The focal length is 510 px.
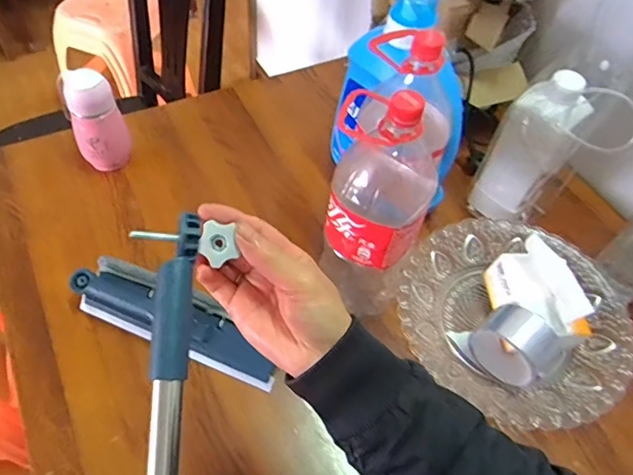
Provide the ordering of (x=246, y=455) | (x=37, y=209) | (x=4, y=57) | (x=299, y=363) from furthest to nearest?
(x=4, y=57) > (x=37, y=209) > (x=246, y=455) > (x=299, y=363)

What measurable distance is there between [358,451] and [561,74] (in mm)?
528

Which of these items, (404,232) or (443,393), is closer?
(443,393)

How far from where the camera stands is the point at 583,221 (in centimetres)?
81.9

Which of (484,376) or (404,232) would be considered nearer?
(404,232)

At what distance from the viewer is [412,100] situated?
442 millimetres

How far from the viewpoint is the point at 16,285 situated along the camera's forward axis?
26.50 inches

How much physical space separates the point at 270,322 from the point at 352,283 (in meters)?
0.340

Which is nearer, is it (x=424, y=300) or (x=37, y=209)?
(x=424, y=300)

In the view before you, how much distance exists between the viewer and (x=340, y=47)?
1.528m

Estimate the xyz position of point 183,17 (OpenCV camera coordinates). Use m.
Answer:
(-0.296, -0.485, 1.129)

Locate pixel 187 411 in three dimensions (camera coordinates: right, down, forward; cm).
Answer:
(-15.5, 20.9, 59.5)

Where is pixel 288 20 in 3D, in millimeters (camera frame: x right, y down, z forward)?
(-106, -805, 1923)

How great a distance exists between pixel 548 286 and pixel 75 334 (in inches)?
23.45

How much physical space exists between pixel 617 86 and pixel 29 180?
85.2 centimetres

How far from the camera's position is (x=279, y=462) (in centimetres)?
58.5

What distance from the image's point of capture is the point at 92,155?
2.536 ft

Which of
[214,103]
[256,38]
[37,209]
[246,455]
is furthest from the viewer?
[256,38]

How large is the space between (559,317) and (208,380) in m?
0.430

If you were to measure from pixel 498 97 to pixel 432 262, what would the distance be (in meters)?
0.326

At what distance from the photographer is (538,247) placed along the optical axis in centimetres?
63.7

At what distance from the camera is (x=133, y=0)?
1.275 meters

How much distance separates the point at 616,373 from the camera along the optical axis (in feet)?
2.056
